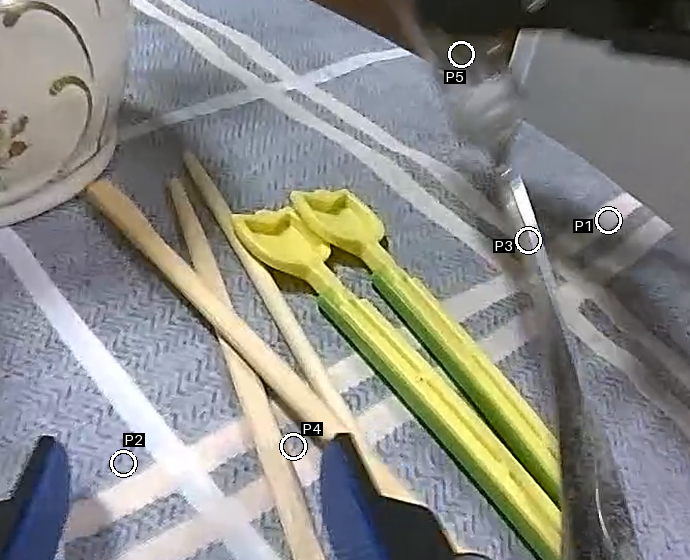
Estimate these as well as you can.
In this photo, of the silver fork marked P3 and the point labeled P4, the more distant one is the silver fork marked P3.
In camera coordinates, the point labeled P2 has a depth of 127 mm.
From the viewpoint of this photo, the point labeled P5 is 172 mm away.
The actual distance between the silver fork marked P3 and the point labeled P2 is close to 136 mm.
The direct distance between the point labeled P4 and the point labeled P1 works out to 143 mm.
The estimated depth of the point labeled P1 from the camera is 215 mm.
